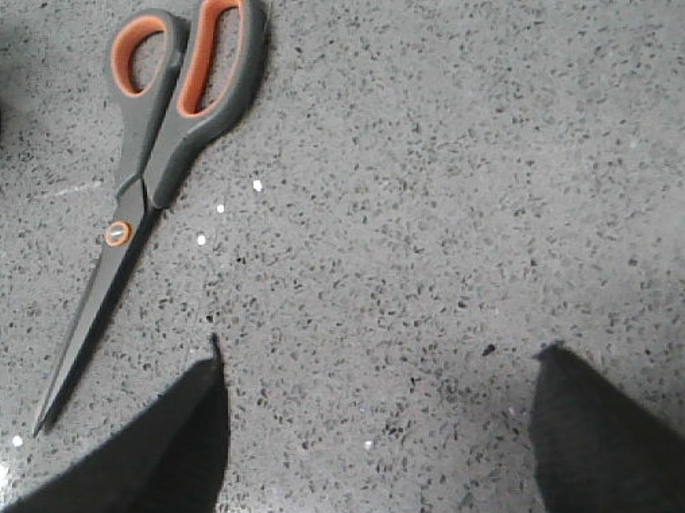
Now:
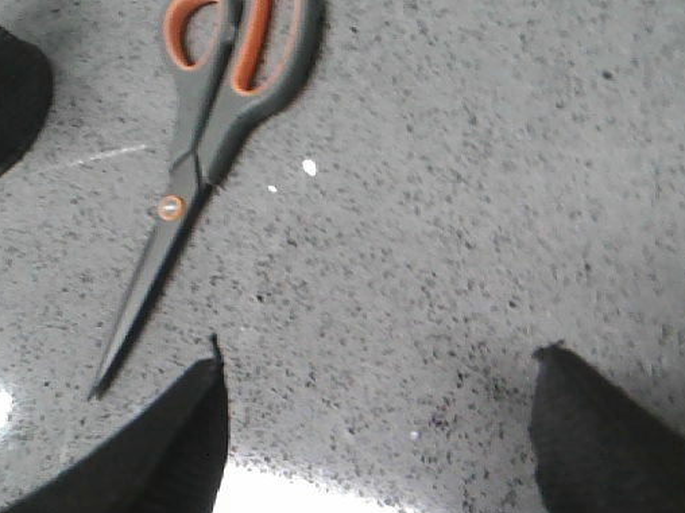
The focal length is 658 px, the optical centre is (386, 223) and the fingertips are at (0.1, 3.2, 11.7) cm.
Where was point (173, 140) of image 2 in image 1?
[119, 167]
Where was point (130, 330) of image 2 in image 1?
[77, 360]
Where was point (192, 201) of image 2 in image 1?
[139, 226]
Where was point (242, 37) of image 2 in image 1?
[187, 62]
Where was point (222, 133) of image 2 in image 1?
[168, 156]
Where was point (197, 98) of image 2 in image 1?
[143, 124]
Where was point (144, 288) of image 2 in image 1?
[92, 316]
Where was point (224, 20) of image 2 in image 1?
[170, 48]
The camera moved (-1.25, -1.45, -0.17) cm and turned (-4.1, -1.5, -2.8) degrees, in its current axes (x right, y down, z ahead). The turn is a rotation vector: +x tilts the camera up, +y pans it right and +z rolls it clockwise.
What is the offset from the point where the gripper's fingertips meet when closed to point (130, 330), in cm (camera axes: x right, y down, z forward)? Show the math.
Match in image 1: (77, 360)
Lens distortion: small
Corrected for the turn = (77, 360) rotated by (4.1, 1.5, 2.8) degrees = (96, 296)
Shift in x = 96 − 130 = -34 px
Pixels from centre = 96 − 386 = -290 px
Depth = (focal length × move right − pixels from centre × move ahead) ÷ shift = (658 × (-1.25) − (-290) × (-0.17)) ÷ (-34) = (-822.5 − 49.3) ÷ (-34) = -871.8 ÷ (-34) = 25.6 cm
Right of the camera = (x − centre x) × depth ÷ focal length = (130 − 386) × 25.6 ÷ 658 = -10.0 cm
Down from the camera = (y − centre y) × depth ÷ focal length = (330 − 223) × 25.6 ÷ 658 = 4.2 cm
Offset = (right, down, depth) − fingertips = (-10.0, 4.2, 25.6) − (0.1, 3.2, 11.7) = (-10.1, 1.0, 13.9) cm
Between the fingers? no
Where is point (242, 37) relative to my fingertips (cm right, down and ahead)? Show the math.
Match in image 1: (187, 62)
Lens distortion: small
Corrected for the turn = (187, 62) rotated by (4.1, 1.5, 2.8) degrees = (211, 3)
Shift in y = 3 − 37 = -34 px
Pixels from centre = 3 − 223 = -220 px
Depth = (focal length × move down − pixels from centre × move ahead) ÷ shift = (658 × (-1.45) − (-220) × (-0.17)) ÷ (-34) = (-954.1 − 37.4) ÷ (-34) = -991.5 ÷ (-34) = 29.2 cm
Right of the camera = (x − centre x) × depth ÷ focal length = (242 − 386) × 29.2 ÷ 658 = -6.4 cm
Down from the camera = (y − centre y) × depth ÷ focal length = (37 − 223) × 29.2 ÷ 658 = -8.3 cm
Offset = (right, down, depth) − fingertips = (-6.4, -8.3, 29.2) − (0.1, 3.2, 11.7) = (-6.5, -11.5, 17.5) cm
Between the fingers? no
